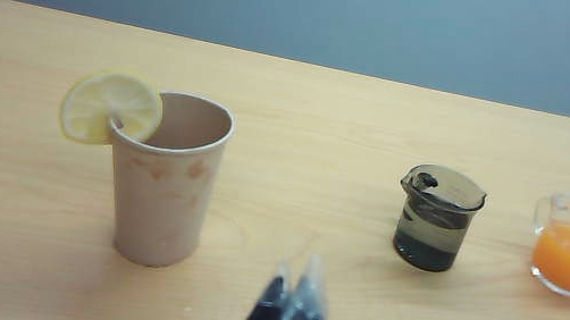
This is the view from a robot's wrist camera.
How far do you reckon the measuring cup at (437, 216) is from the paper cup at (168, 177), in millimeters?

The distance is about 188 mm.

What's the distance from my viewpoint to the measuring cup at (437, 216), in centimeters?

About 37.0 cm from the camera.

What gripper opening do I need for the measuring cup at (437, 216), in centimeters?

Around 4.8 cm across.

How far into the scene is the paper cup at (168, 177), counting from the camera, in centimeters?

Close to 29.7 cm.

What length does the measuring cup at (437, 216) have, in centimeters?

I'd put the measuring cup at (437, 216) at 8.0 cm.

